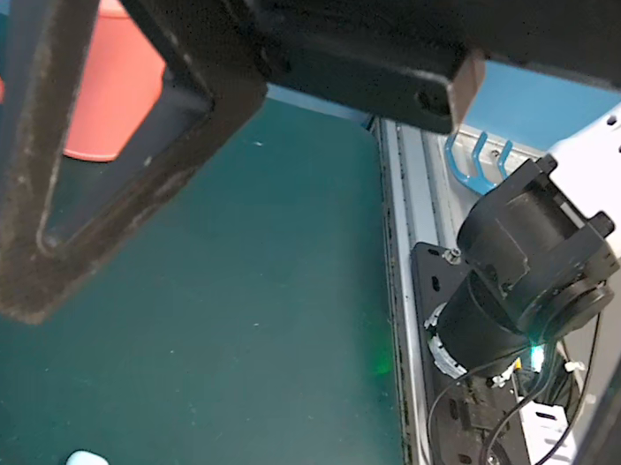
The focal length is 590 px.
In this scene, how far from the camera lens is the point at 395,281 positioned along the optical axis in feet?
1.529

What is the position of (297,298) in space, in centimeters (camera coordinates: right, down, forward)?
(-1.0, 4.7, 42.6)

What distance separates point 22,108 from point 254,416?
0.948ft

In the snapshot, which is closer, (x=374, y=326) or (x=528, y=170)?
(x=528, y=170)

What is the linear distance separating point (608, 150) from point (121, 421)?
12.16 inches

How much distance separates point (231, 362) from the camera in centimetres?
37.4

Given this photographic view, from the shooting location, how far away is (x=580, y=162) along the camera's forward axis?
34.6cm

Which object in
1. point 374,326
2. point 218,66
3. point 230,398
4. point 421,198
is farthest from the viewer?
point 421,198

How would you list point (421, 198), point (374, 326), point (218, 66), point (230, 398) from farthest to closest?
point (421, 198) → point (374, 326) → point (230, 398) → point (218, 66)

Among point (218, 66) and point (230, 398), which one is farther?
point (230, 398)

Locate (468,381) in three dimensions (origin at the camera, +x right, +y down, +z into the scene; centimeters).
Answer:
(10.8, 9.7, 40.1)

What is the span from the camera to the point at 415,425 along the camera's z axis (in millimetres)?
382

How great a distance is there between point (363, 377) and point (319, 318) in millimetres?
51

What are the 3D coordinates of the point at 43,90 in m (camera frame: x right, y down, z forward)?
(-0.042, -0.020, 0.094)

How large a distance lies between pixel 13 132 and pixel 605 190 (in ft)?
1.063

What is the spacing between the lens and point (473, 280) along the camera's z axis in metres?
0.386

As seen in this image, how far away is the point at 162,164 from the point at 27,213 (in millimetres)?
27

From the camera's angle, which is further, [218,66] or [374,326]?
[374,326]

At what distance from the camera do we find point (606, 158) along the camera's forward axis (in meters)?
0.340

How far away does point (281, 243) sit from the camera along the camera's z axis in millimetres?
456

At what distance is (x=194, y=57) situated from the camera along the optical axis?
113 millimetres

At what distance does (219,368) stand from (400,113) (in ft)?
0.897

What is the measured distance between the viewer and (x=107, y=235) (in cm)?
11.4
